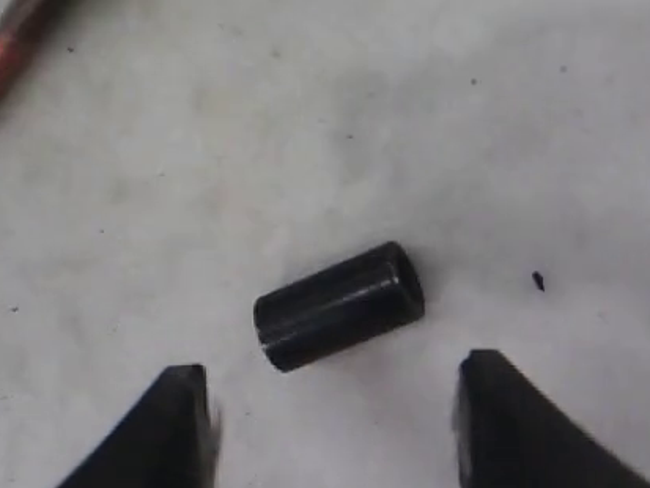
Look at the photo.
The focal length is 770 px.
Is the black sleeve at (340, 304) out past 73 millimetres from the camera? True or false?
True
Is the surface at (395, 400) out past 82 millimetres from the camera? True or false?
True
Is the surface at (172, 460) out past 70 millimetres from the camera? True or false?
True
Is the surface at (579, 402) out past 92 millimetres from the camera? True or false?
True
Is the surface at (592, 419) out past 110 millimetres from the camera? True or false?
True
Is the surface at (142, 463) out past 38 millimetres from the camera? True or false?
True
